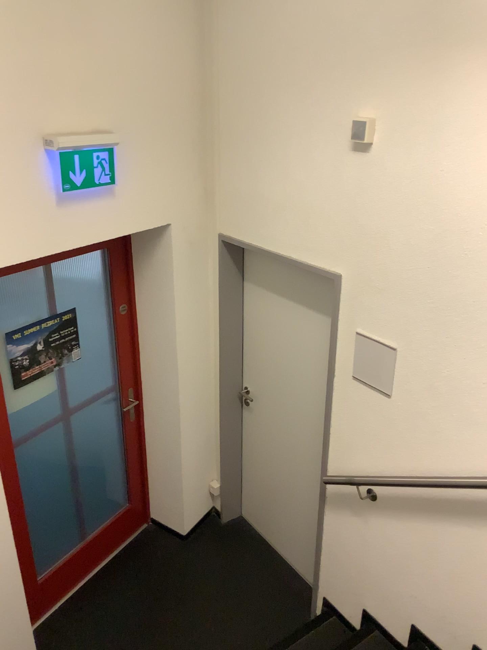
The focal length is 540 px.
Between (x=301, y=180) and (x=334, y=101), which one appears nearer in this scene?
(x=334, y=101)

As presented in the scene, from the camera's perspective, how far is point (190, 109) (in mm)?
2766

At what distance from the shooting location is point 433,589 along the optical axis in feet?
7.27

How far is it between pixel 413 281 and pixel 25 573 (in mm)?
2218

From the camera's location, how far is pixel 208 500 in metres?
3.76

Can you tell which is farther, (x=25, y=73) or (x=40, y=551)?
(x=40, y=551)

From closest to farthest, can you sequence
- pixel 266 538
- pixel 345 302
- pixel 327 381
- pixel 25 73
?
pixel 25 73 < pixel 345 302 < pixel 327 381 < pixel 266 538

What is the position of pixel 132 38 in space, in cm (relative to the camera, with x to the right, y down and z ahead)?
(-48, -120, 232)

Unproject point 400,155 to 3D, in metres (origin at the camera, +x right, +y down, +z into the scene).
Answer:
(0.56, -0.58, 1.92)

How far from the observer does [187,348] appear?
10.4 feet

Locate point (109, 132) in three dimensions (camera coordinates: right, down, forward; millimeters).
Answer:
(-572, -797, 2312)

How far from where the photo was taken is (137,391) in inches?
131

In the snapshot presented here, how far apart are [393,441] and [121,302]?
5.58 feet

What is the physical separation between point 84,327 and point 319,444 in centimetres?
160

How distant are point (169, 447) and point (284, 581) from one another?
1.05m

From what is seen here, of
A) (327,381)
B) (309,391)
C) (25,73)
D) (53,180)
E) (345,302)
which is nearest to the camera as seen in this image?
(25,73)

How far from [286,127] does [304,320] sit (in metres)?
0.94

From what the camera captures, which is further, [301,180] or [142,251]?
[142,251]

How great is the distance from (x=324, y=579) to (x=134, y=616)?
1088mm

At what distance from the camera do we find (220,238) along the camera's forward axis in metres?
3.08

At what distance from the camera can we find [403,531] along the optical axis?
90.7 inches

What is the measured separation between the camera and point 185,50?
8.68ft

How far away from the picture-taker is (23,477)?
2.85 metres
